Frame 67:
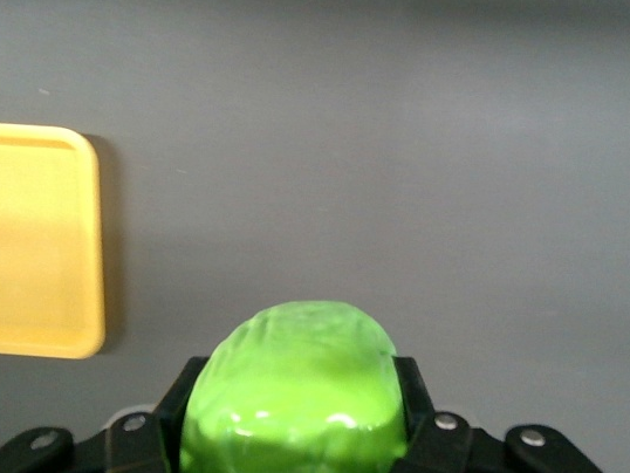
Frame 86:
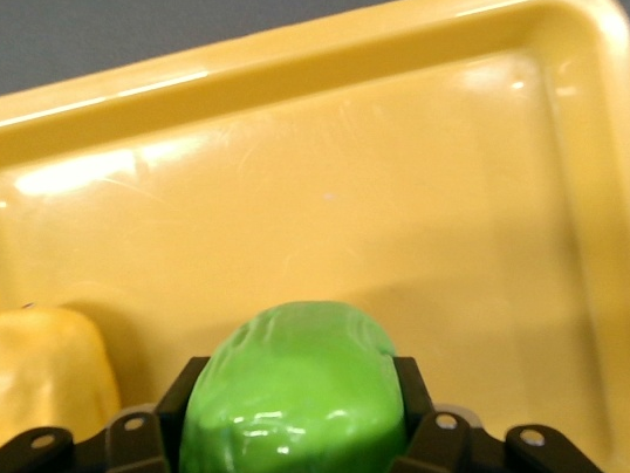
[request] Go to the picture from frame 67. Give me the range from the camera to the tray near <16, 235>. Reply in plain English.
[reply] Looks like 532 mm.
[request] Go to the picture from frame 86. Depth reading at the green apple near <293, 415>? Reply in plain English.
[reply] I'd estimate 126 mm.
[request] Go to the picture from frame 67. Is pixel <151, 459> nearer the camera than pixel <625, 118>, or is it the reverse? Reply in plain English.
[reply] Going with pixel <151, 459>.
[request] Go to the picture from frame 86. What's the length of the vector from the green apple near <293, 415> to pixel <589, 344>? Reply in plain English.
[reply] Best guess: 173 mm.
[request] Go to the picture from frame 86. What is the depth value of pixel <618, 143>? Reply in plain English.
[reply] Estimated at 191 mm.
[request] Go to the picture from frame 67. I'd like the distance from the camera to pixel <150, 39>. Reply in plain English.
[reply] Depth: 478 mm.
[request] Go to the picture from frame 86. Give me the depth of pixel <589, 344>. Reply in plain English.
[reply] Estimated at 223 mm.
